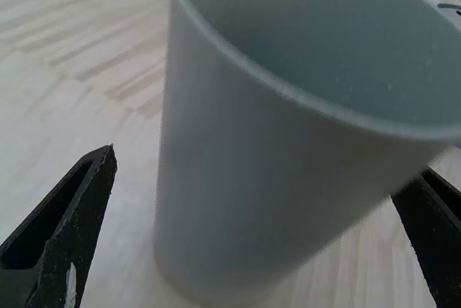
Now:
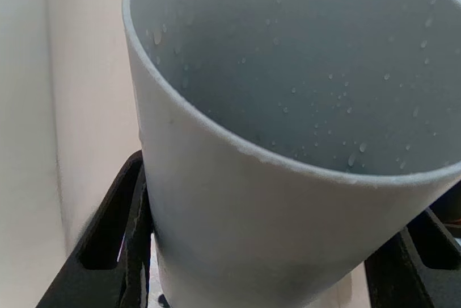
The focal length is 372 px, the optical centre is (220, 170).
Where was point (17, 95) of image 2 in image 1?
out of view
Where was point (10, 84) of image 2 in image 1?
out of view
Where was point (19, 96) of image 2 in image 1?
out of view
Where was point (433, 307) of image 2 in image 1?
on the gripper
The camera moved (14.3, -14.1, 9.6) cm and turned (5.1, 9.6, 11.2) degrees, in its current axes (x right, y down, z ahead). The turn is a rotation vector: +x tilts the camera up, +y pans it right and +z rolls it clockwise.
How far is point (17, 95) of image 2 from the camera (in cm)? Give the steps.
In image 1: out of view, so can't triangulate
Depth ≈ 11.4 cm
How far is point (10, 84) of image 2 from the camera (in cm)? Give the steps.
In image 1: out of view, so can't triangulate
Depth ≈ 11.1 cm
